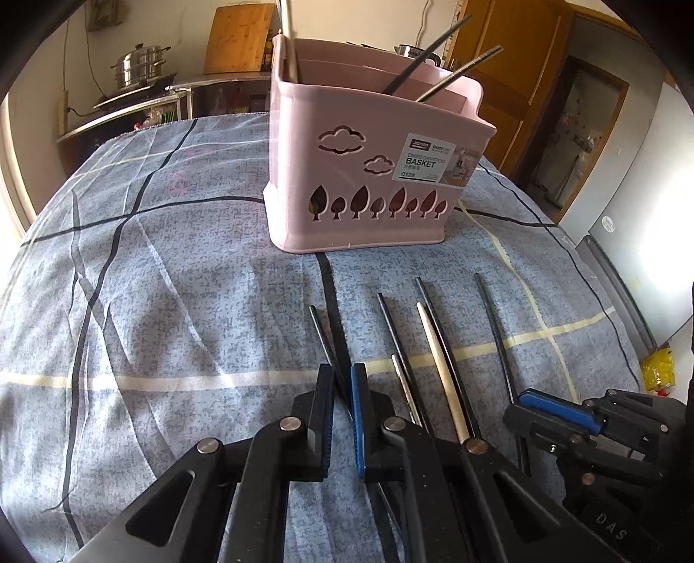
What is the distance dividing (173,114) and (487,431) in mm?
1347

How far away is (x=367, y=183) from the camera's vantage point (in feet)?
0.50

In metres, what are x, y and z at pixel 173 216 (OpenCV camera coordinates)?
(-0.138, -0.070, 0.175)

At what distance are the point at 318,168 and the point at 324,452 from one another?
13.7cm

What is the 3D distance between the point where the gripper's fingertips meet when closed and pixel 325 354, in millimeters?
13

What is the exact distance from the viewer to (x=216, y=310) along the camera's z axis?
0.448 feet

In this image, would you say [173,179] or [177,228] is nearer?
[177,228]

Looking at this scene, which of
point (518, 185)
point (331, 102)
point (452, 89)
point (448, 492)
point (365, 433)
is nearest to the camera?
point (448, 492)

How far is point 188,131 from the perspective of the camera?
0.979ft

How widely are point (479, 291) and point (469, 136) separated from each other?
11.4 centimetres

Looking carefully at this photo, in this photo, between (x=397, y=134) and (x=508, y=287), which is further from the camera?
(x=508, y=287)

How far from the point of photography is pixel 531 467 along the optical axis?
0.354ft

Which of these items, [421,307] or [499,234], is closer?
[421,307]

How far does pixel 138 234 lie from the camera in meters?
0.16

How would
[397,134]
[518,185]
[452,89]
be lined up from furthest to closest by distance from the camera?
[518,185], [452,89], [397,134]

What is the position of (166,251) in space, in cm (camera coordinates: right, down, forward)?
(-12.3, -3.6, 15.3)

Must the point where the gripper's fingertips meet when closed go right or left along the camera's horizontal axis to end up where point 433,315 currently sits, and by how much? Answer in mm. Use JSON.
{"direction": "right", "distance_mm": 56}

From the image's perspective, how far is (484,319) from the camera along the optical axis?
169 mm

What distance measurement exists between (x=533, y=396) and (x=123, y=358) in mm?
233

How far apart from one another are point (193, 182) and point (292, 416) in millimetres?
233

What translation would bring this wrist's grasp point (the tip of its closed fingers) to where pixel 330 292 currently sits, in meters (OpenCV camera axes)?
(-0.008, -0.041, 0.028)

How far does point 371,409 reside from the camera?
0.09 m

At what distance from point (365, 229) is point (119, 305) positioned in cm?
17.6

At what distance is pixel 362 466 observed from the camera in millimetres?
68

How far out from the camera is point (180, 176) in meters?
0.21

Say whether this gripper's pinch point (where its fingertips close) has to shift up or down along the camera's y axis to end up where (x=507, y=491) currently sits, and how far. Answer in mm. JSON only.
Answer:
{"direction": "down", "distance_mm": 17}

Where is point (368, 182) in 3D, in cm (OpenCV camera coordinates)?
(1.5, -7.5, 15.2)
